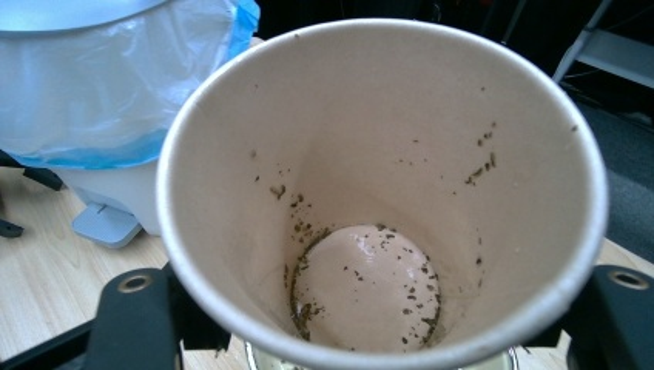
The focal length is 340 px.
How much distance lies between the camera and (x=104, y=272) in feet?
1.16

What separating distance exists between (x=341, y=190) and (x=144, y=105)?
0.18 m

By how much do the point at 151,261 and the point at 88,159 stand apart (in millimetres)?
138

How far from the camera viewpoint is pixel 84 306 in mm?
330

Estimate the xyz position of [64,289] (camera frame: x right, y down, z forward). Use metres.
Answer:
(-0.268, 0.107, 0.340)

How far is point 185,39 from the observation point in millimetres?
257

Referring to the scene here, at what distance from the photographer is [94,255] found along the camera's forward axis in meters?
0.37

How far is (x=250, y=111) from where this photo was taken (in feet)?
0.31

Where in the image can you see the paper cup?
(386,191)

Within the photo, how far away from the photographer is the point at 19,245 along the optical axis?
0.37 metres

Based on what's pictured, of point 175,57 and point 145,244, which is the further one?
point 145,244

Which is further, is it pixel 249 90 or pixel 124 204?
pixel 124 204

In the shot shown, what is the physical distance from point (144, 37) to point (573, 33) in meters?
2.22

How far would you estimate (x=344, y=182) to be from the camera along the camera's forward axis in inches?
6.21

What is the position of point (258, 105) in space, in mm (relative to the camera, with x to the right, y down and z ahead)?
(-20, -23, 97)

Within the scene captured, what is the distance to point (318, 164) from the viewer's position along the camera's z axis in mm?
143

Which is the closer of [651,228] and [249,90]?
[249,90]

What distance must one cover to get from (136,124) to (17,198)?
11.40 inches
